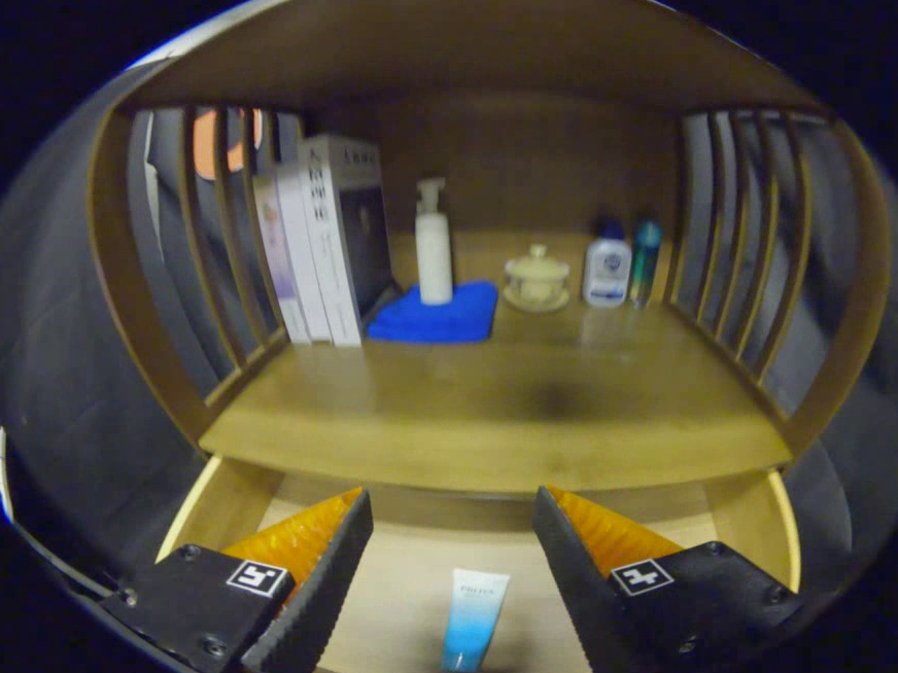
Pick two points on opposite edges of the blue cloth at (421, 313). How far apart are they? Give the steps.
Physical size ≈ 13.6 cm
Edge pixels: (377, 315), (494, 311)
Size in the image = √((494 - 377)² + (315 - 311)²) = 117 px
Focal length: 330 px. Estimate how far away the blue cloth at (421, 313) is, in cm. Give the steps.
Distance from the camera = focal length × physical size / size in the image = 330 × 13.6 / 117 = 38.4 cm
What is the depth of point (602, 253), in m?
0.39
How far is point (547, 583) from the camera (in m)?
0.23
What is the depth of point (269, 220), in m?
0.29
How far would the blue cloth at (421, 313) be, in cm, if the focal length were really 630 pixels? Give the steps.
Distance from the camera = focal length × physical size / size in the image = 630 × 13.6 / 117 = 73.2 cm
